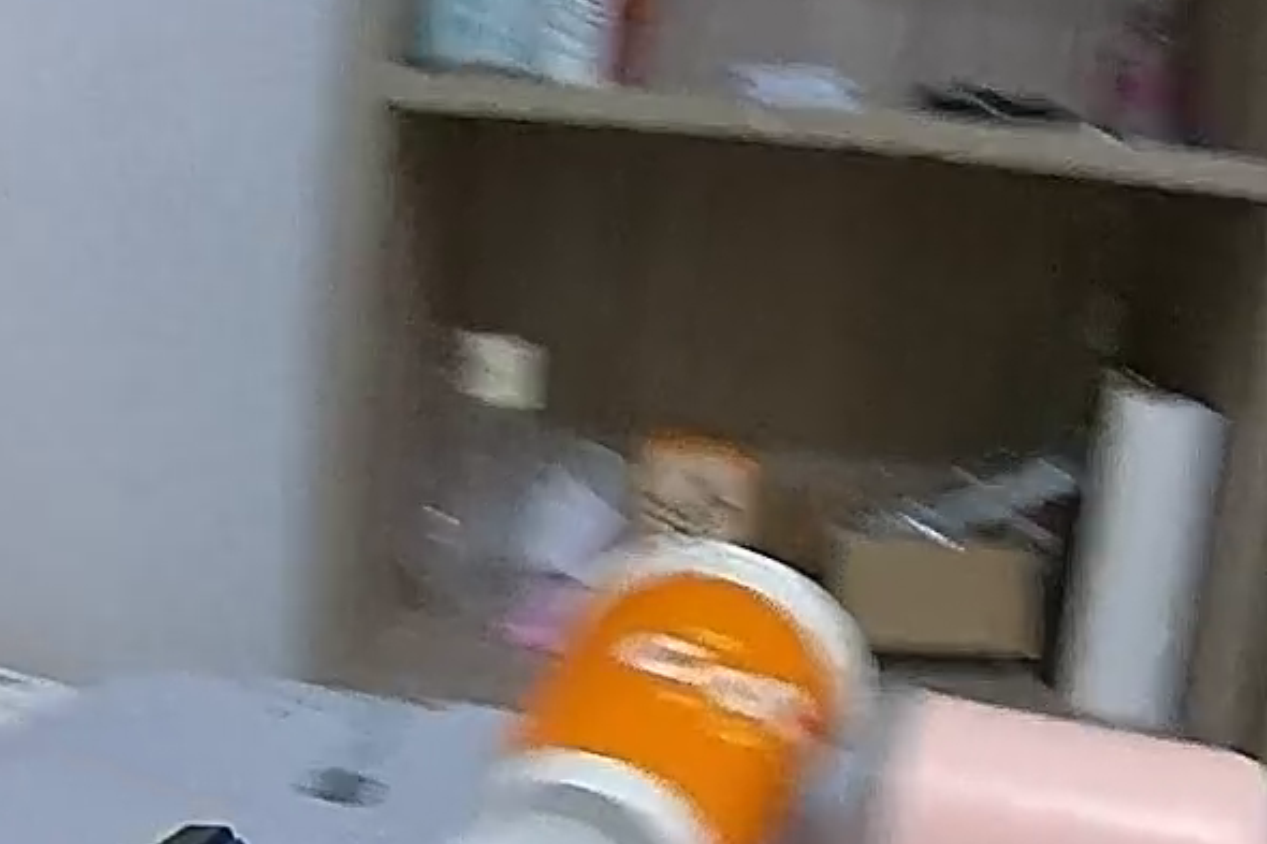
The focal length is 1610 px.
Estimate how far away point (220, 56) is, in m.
1.143
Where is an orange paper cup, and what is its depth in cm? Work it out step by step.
Location: (658, 757)
Opposite edges: (527, 707), (770, 840)
Size in pixels = √((770 - 527)² + (840 - 707)²) = 277 px
Real size ≈ 6.9 cm
Depth = focal length × real size / size in pixels = 1610 × 6.9 / 277 = 40.1 cm
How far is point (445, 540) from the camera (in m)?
0.989
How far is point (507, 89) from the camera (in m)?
0.799
